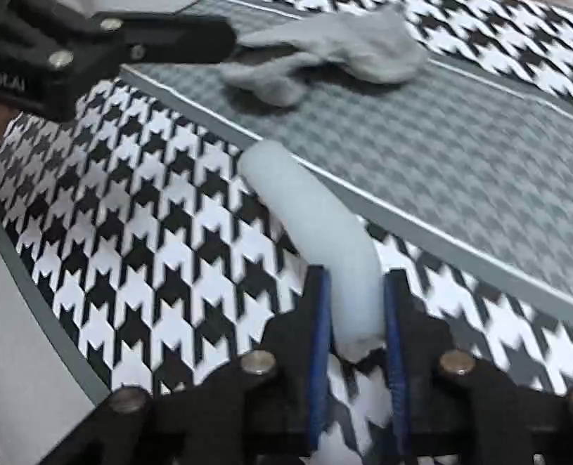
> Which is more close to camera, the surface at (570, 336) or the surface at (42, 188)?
The surface at (570, 336) is closest.
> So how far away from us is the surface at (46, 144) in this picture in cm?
It's about 23.4 cm away.
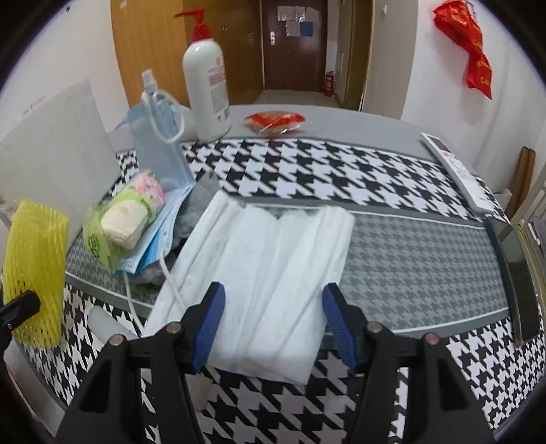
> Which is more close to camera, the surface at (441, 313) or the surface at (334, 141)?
The surface at (441, 313) is closest.
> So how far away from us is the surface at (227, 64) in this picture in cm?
It's about 142.2 cm away.
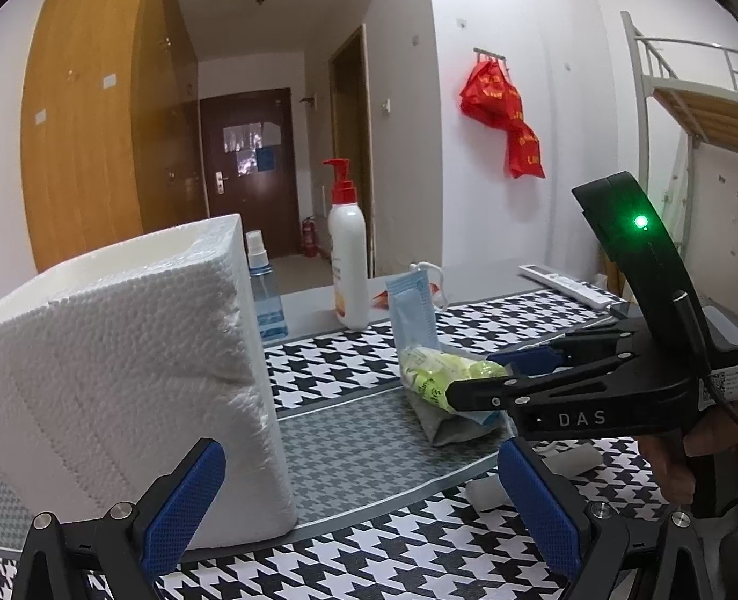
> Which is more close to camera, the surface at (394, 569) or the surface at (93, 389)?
The surface at (93, 389) is closest.
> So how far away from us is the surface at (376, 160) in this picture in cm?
It's about 196.4 cm away.
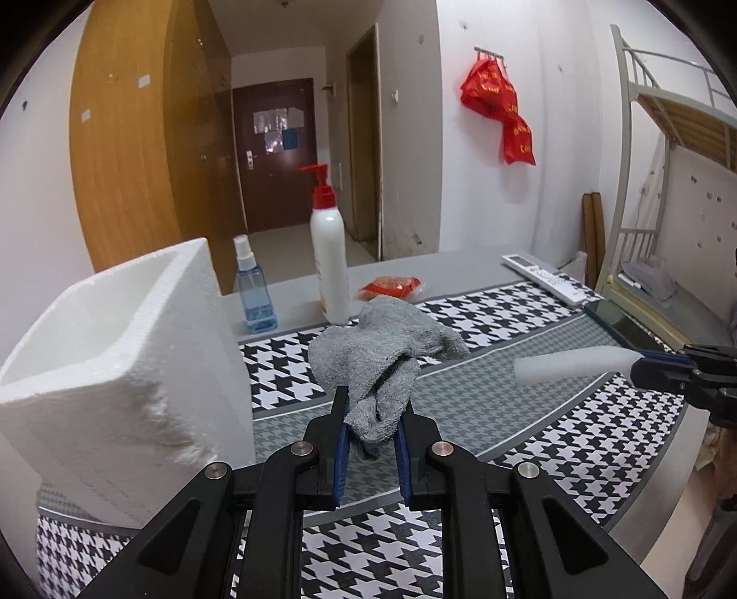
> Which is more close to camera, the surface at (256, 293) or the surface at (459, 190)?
The surface at (256, 293) is closest.
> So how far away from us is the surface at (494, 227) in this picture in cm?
It's about 147.2 cm away.
